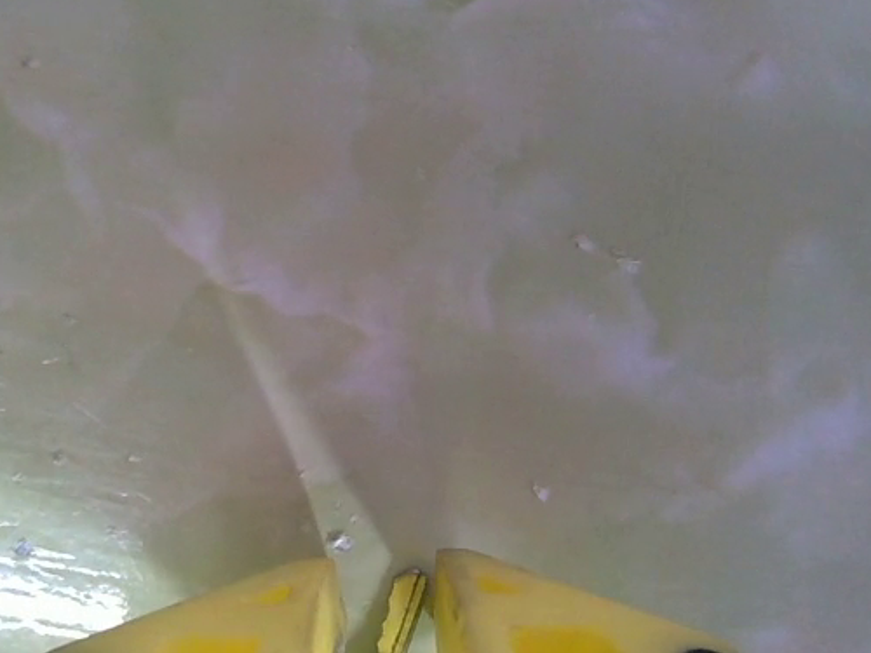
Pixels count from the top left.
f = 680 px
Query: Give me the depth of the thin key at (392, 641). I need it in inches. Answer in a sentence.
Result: The depth is 3.7 in.
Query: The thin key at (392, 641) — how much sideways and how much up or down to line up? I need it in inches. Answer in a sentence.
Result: You'd go 0.1 in right and 0.3 in down.
